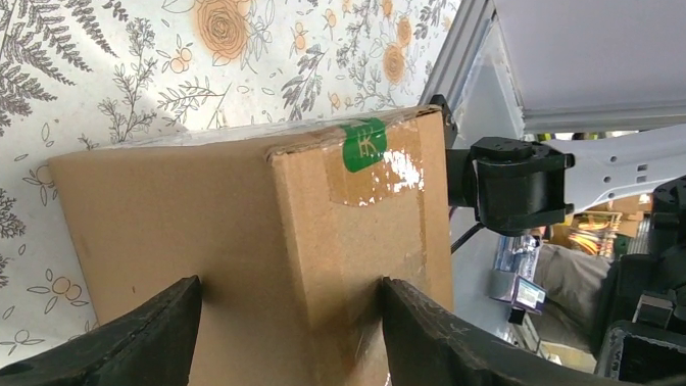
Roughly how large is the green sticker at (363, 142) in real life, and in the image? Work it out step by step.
Actual size ≈ 1.5 cm
Opposite edges: (362, 119), (366, 167)
Apparent size = √((366 - 362)² + (167 - 119)²) = 48 px
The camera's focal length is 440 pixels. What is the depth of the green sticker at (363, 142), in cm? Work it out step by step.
Depth = focal length × actual size / apparent size = 440 × 1.5 / 48 = 13.8 cm
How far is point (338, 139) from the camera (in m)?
0.125
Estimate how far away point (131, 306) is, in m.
0.210
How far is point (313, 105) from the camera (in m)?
0.375
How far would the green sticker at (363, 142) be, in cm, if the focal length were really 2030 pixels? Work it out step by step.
Depth = focal length × actual size / apparent size = 2030 × 1.5 / 48 = 63.4 cm
